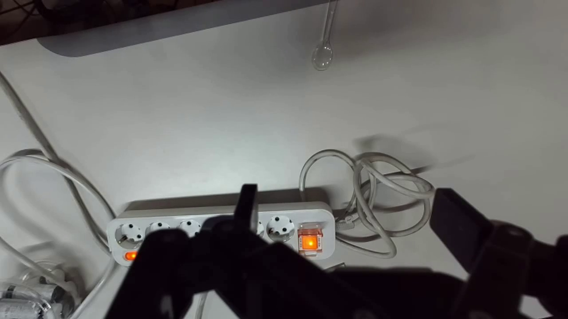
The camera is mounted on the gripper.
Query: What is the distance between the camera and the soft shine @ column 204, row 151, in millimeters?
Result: Roughly 471 millimeters from the viewpoint.
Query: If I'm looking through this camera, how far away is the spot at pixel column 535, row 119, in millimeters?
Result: The depth is 486 millimeters.
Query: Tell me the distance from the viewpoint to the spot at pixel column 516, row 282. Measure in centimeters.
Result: 8.4 centimeters from the camera.
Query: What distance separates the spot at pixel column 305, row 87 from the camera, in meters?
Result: Roughly 0.461 meters.
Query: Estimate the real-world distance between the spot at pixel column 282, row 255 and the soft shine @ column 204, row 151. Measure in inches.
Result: About 15.6 inches.
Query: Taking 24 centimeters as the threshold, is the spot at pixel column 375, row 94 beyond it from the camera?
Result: Yep
